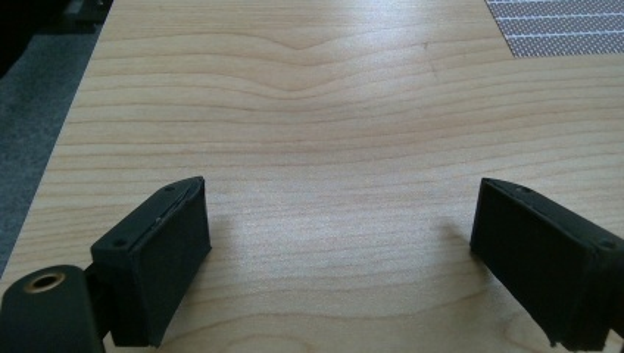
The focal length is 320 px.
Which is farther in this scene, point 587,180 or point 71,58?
point 71,58

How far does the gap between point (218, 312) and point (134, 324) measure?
0.103 ft

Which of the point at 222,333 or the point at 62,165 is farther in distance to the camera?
the point at 62,165

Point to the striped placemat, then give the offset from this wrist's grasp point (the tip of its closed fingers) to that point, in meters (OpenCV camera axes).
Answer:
(559, 30), offset (0.107, -0.076, 0.035)

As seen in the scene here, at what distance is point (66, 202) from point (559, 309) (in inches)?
5.60

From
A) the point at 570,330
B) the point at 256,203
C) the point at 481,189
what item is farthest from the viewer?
the point at 256,203

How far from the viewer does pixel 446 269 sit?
98 mm

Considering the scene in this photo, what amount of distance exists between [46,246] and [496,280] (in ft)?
0.464

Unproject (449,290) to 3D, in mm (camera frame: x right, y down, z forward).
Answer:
(41, 34, 95)

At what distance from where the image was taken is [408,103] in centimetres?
12.8

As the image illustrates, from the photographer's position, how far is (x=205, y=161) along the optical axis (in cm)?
11.6

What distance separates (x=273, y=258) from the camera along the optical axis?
0.100 m

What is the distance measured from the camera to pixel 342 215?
0.348 ft

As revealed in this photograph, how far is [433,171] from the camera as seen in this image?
11.4 cm

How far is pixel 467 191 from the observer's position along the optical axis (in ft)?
0.361

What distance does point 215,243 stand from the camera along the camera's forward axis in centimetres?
10.2

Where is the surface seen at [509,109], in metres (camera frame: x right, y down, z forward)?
(0.079, -0.027, 0.127)

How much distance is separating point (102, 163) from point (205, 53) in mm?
64
